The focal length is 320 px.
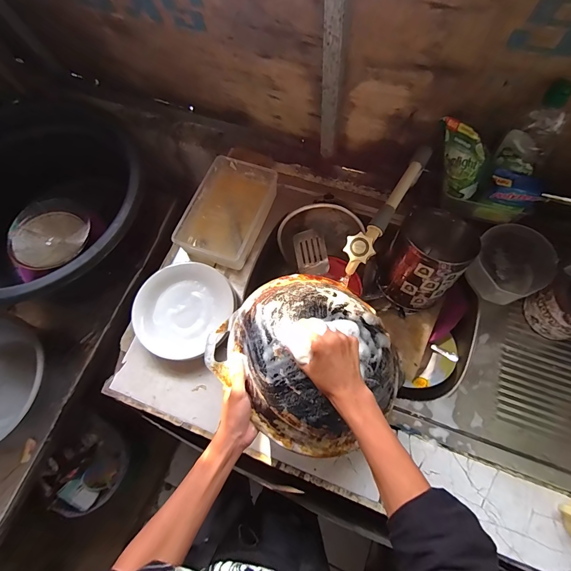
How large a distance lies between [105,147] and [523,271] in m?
1.050

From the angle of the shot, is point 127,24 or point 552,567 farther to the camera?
point 127,24

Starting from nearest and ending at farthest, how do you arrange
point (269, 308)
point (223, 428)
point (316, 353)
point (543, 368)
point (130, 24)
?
point (316, 353) < point (223, 428) < point (269, 308) < point (543, 368) < point (130, 24)

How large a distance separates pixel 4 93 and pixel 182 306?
97.7 cm

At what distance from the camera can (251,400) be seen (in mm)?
485

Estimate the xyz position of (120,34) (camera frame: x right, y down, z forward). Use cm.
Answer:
(-36.3, -55.3, 71.5)

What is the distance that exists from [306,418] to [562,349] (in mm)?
538

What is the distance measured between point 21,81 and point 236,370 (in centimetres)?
117.9

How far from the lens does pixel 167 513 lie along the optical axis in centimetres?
39.3

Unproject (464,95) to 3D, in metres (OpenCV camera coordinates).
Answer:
(0.303, -0.320, 0.548)

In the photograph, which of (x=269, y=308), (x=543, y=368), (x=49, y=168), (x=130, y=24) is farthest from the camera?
(x=49, y=168)

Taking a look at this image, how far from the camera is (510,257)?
2.203ft

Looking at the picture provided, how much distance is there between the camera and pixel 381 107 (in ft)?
2.029

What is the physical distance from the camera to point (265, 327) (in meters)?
0.502

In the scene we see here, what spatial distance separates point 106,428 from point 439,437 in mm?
1012

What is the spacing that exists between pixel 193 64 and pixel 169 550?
85.5 cm

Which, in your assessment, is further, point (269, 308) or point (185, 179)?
point (185, 179)

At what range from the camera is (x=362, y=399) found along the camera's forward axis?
1.316 feet

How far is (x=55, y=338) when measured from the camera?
2.695ft

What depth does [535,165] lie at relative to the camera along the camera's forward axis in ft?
1.880

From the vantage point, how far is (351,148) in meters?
0.745

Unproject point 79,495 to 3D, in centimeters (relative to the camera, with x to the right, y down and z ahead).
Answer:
(-58.2, 59.2, 91.5)

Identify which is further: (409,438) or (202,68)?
(202,68)
